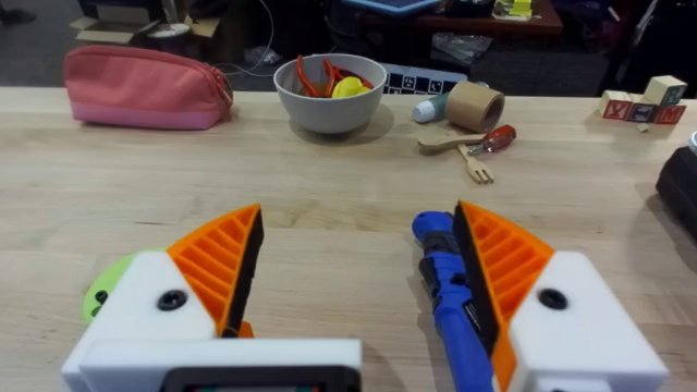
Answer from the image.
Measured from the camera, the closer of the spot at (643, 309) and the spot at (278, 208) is the spot at (643, 309).
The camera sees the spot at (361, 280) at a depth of 353 mm.
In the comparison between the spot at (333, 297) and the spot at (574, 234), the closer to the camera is the spot at (333, 297).
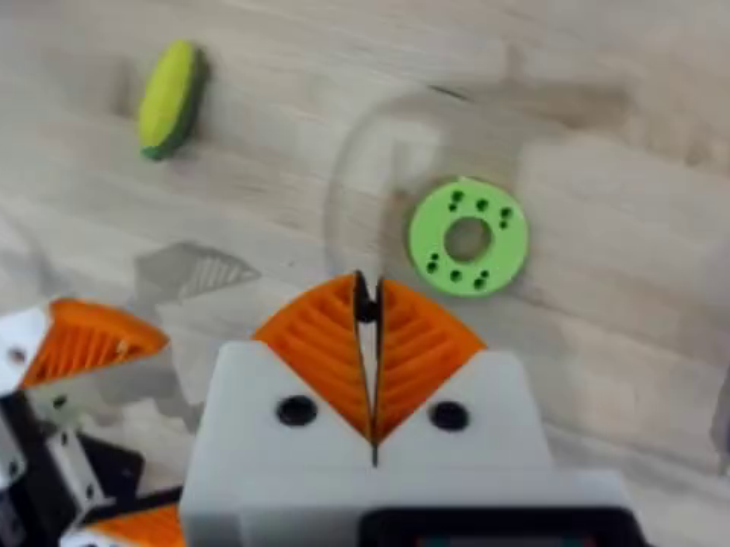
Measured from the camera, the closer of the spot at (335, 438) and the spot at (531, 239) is the spot at (335, 438).
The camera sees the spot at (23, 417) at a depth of 316 mm.
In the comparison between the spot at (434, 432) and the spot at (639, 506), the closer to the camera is the spot at (434, 432).
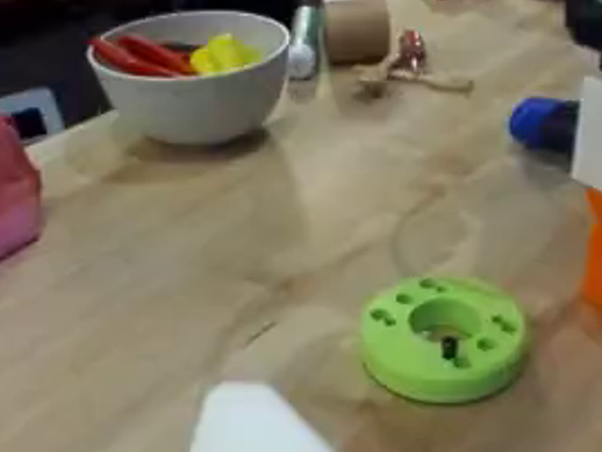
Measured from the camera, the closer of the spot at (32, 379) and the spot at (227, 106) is the spot at (32, 379).
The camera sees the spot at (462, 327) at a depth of 437 mm.
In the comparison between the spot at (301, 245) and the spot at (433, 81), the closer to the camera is the spot at (301, 245).
